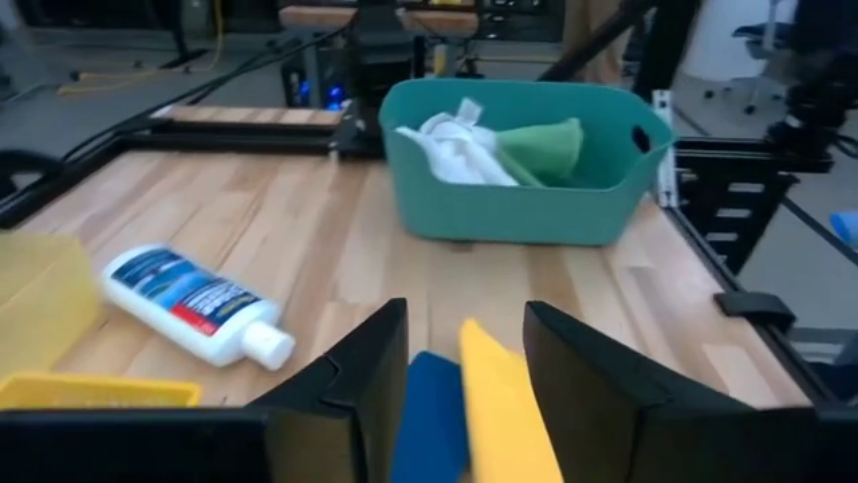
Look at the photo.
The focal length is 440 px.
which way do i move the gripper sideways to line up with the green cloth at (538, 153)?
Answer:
right
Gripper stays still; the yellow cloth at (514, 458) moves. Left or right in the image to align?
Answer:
left
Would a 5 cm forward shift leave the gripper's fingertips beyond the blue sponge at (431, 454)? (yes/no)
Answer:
no
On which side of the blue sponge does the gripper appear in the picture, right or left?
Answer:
right
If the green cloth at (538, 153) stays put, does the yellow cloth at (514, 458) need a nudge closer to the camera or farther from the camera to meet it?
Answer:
farther
